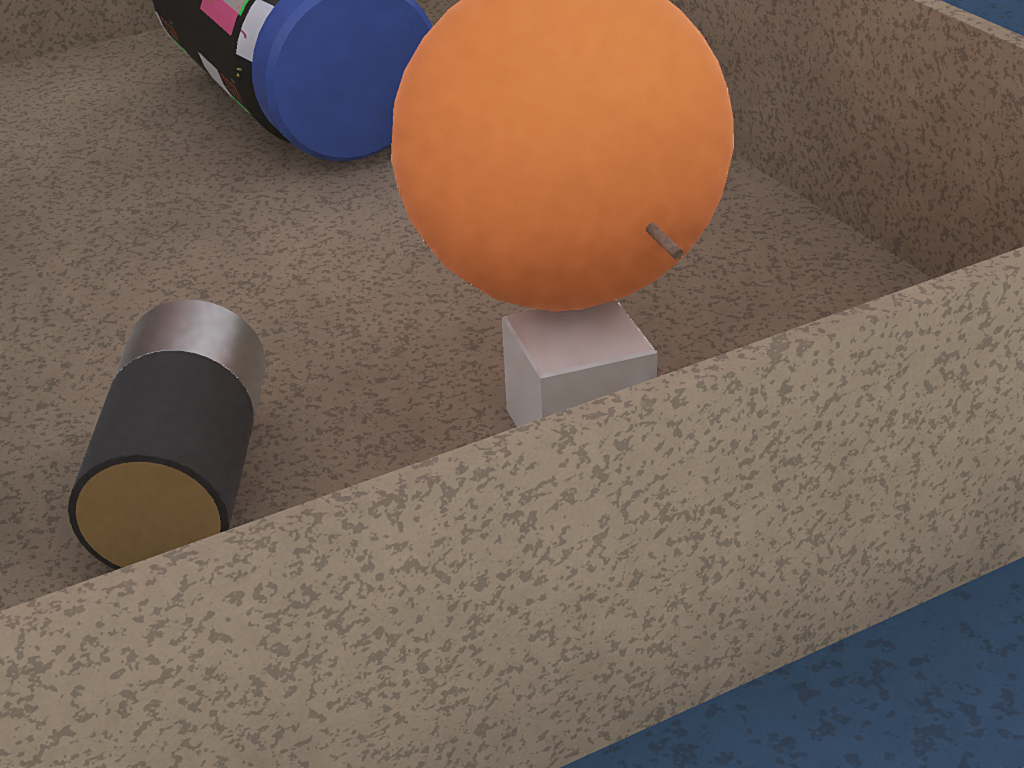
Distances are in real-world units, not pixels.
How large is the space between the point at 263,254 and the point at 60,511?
4.71 inches

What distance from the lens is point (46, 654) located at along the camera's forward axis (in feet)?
0.733

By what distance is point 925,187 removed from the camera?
41.7 centimetres

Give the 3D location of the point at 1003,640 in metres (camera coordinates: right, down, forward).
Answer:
(0.098, 0.051, 0.315)

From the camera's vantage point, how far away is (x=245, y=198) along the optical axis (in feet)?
1.584

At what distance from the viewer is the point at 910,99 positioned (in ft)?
1.352

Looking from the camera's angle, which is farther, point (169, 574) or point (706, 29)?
point (706, 29)

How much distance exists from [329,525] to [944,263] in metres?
0.237

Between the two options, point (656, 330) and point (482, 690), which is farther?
point (656, 330)

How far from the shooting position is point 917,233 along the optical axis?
426 millimetres

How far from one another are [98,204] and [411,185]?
17.6cm

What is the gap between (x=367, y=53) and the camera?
477mm

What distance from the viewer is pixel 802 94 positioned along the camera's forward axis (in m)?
0.453

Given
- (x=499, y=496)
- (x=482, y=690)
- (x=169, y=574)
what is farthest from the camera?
(x=482, y=690)

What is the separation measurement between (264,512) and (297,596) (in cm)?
11.6

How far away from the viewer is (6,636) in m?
0.219

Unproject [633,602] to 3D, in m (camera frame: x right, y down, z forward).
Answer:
(0.021, 0.039, 0.280)

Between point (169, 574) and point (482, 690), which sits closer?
point (169, 574)

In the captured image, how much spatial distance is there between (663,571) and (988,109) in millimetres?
172

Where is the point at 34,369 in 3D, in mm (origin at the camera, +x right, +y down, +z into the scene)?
(-123, -4, 408)

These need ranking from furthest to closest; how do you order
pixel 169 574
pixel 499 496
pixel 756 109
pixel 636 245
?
pixel 756 109
pixel 636 245
pixel 499 496
pixel 169 574

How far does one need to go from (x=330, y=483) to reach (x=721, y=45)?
0.202 m

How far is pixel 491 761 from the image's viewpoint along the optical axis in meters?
0.282
